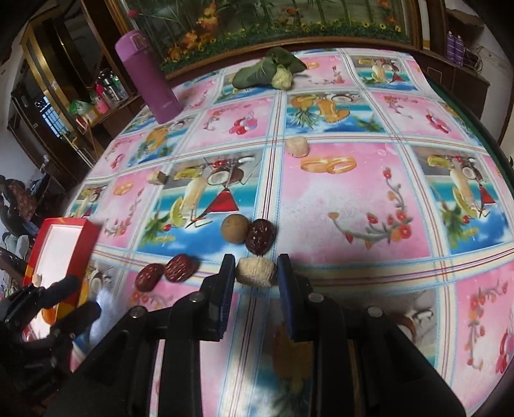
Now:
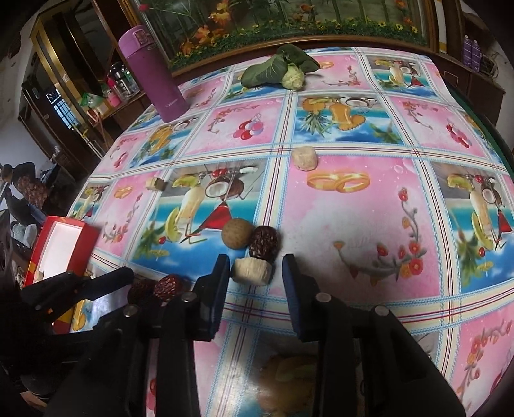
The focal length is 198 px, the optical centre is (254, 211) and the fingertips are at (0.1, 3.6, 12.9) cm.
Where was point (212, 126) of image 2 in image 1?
[208, 125]
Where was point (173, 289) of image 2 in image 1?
[184, 267]
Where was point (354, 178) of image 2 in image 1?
[342, 162]
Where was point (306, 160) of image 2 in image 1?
[299, 147]
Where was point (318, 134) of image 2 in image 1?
[308, 127]
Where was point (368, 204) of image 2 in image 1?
[356, 182]
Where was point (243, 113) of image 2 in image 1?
[236, 112]
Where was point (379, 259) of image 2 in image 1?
[371, 226]
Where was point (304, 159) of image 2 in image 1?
[297, 146]
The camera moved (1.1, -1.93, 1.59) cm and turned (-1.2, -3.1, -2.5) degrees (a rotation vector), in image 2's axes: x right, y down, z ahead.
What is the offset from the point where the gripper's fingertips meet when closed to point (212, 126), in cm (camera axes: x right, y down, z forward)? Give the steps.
In image 1: (208, 125)
Lens distortion: too large to triangulate
Depth ≈ 27.3 cm
Right of the camera ≈ -6.3 cm
Down from the camera ≈ -12.8 cm
Offset = (right, down, depth) - fingertips = (-6.3, -12.8, 27.3) - (0.1, 3.6, 12.9) = (-6.4, -16.4, 14.4) cm
Would closing now pinch that exact spot? no
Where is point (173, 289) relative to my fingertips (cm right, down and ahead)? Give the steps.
In image 1: (184, 267)
Lens distortion: too large to triangulate
Depth ≈ 12.7 cm
Right of the camera ≈ -5.8 cm
Down from the camera ≈ 5.6 cm
Offset = (right, down, depth) - fingertips = (-5.8, 5.6, 12.7) - (0.1, 3.6, 12.9) = (-5.9, 2.0, -0.2) cm
Would closing now pinch that exact spot? no
